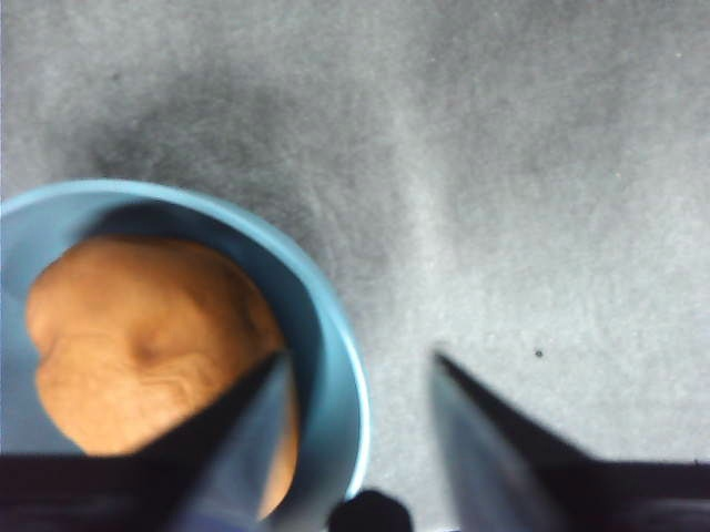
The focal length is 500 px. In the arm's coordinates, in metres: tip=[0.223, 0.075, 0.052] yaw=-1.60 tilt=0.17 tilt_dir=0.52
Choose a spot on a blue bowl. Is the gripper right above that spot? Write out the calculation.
Blue bowl: at (46, 221)
Spot straight below the gripper: (363, 360)
Offset right in the picture ≈ -0.082 m
Offset up in the picture ≈ 0.036 m
Picture right, in the arm's axes = (cos(yaw), sin(yaw)) = (cos(-1.60), sin(-1.60)) = (-0.029, -1.000)
Picture up, in the arm's axes = (-sin(yaw), cos(yaw)) = (1.000, -0.029)
Move = offset right × picture right + offset up × picture up = -0.082 × (-0.029, -1.000) + 0.036 × (1.000, -0.029) = (0.038, 0.081) m
Target = tip + move = (0.223, 0.075) + (0.038, 0.081) = (0.261, 0.156) m
Distance to move = √(0.038² + 0.081²) = 0.089 m
Lined up (within 0.02 m)? 0.089 ≥ 0.02, so no
